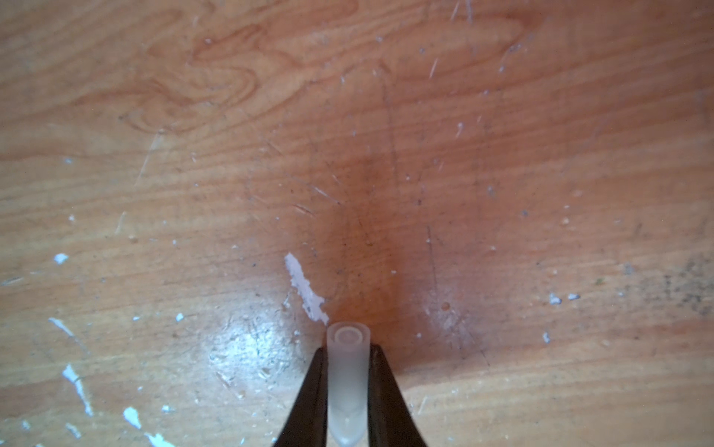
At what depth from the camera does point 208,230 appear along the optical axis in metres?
0.090

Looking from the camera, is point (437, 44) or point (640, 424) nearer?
point (437, 44)

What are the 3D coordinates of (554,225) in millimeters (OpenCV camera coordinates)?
(71, 3, 86)

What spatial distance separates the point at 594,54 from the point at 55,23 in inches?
6.69

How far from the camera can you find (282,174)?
0.282ft

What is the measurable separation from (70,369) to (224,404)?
2.53 inches

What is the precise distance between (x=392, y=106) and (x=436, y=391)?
0.101 metres

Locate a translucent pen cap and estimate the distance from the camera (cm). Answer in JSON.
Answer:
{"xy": [348, 371], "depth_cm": 8.8}

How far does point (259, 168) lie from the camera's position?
0.086m

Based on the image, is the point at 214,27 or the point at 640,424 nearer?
the point at 214,27

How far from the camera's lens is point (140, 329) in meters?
0.098

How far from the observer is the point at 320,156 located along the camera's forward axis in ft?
0.277

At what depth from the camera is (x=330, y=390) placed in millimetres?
90

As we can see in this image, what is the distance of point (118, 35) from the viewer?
8.0cm

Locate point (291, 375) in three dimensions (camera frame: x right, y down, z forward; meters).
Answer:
(-0.023, 0.058, 0.099)

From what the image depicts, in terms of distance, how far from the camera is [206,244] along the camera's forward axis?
0.091 m

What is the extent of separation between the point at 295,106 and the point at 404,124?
36 millimetres
